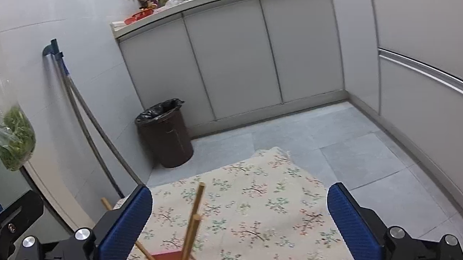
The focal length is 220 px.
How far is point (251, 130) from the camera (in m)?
1.296
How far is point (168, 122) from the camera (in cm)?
103.5
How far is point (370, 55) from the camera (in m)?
0.843
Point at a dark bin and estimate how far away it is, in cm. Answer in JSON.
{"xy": [161, 125], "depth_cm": 102.5}
